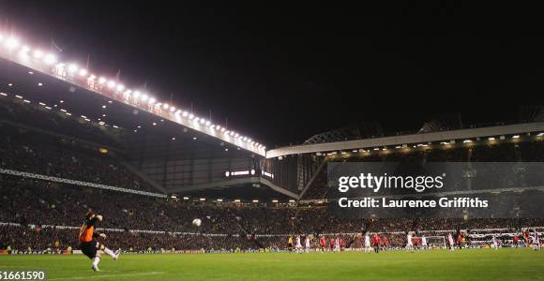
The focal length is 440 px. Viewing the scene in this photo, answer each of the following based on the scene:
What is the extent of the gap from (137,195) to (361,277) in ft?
194

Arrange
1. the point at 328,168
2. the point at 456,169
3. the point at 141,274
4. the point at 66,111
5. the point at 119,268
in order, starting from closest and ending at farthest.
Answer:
the point at 141,274
the point at 119,268
the point at 66,111
the point at 456,169
the point at 328,168

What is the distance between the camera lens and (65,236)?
1744 inches

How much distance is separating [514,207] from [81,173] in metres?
57.6

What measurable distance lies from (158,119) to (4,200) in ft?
56.6

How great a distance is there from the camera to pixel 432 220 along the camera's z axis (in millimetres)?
62774

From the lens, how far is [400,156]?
237ft

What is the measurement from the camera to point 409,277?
10.4m

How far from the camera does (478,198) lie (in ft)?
206

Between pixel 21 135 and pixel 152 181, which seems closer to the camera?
pixel 21 135

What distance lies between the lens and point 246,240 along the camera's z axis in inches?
2765

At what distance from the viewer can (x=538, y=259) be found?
16.7 metres

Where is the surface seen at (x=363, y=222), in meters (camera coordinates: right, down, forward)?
(14.09, 12.64, 68.01)

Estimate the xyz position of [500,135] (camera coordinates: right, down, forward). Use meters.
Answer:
(30.88, -0.70, 59.55)

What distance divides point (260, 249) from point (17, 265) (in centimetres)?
5207

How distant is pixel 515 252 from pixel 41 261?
26.5 m

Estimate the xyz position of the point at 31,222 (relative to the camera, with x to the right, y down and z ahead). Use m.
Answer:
(-23.46, 8.01, 43.36)

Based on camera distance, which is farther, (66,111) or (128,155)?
(128,155)

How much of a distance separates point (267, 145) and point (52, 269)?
182ft

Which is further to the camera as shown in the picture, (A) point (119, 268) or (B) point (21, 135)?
(B) point (21, 135)

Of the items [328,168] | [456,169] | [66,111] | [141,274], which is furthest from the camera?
[328,168]

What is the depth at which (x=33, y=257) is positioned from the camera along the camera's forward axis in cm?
2920

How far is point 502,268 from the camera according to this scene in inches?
500
